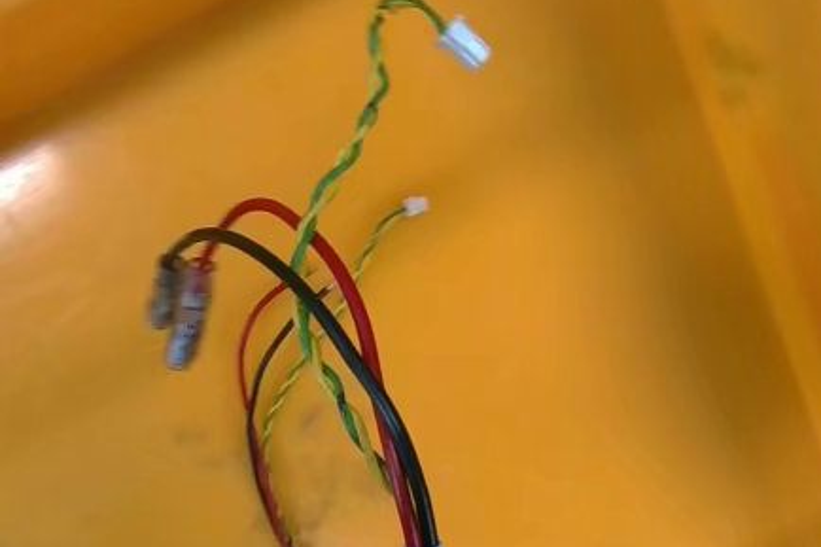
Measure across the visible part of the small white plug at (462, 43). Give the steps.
Real size: about 1.2 cm
Endpoints: (448, 29), (483, 64)
Size in pixels = sqrt((483 - 448)^2 + (64 - 29)^2) = 49 px
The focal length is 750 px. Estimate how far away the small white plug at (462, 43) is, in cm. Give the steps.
Depth = focal length * real size / size in pixels = 750 * 1.2 / 49 = 18.4 cm
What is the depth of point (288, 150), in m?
0.20
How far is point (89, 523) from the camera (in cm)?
22.8
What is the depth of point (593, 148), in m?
0.20
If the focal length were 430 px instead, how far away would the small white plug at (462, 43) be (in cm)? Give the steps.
Depth = focal length * real size / size in pixels = 430 * 1.2 / 49 = 10.5 cm
